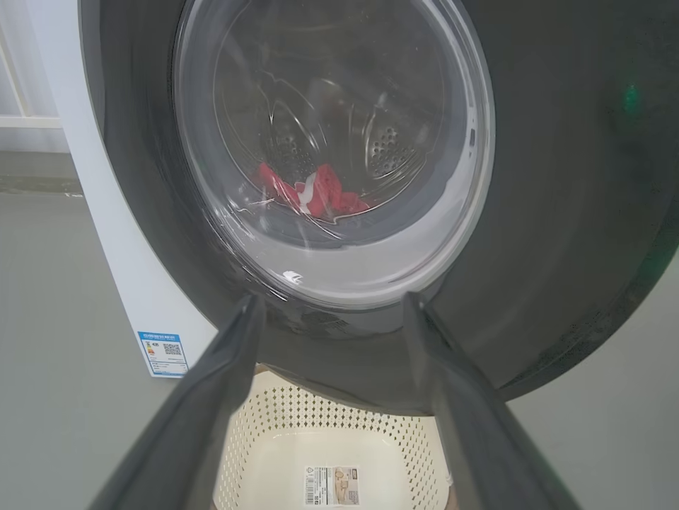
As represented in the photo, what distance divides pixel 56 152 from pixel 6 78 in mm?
297

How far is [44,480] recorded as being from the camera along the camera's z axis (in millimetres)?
477

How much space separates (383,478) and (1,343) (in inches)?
32.62

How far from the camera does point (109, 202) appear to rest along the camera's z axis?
16.77 inches

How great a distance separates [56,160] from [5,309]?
84.3cm

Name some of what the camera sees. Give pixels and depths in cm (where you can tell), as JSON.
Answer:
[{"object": "basket", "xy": [297, 418], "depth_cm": 56.1}, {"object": "window", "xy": [315, 195]}]

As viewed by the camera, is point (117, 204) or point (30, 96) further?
point (30, 96)

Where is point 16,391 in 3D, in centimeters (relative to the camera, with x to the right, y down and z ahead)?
(-60.5, 25.4, 59.8)

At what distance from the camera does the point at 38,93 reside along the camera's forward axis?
47.21 inches

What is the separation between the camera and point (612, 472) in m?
0.546

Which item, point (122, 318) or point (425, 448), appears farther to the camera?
point (122, 318)

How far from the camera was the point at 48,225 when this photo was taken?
1.119 m

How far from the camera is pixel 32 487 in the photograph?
0.466 meters

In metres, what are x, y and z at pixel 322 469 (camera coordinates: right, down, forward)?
(-0.025, 0.340, 0.520)

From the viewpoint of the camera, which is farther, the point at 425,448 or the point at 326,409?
the point at 326,409

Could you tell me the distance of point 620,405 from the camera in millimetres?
660

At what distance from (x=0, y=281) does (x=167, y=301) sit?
0.719 meters

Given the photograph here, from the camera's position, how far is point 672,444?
1.947 feet
